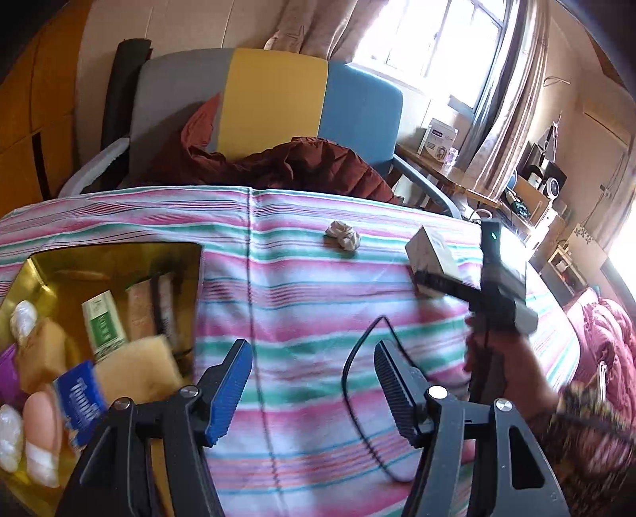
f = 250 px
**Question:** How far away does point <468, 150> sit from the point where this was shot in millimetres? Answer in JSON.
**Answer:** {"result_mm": 1303}

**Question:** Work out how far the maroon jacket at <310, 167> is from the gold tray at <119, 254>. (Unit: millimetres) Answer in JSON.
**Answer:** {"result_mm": 505}

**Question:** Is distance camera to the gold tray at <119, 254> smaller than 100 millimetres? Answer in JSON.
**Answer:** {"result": false}

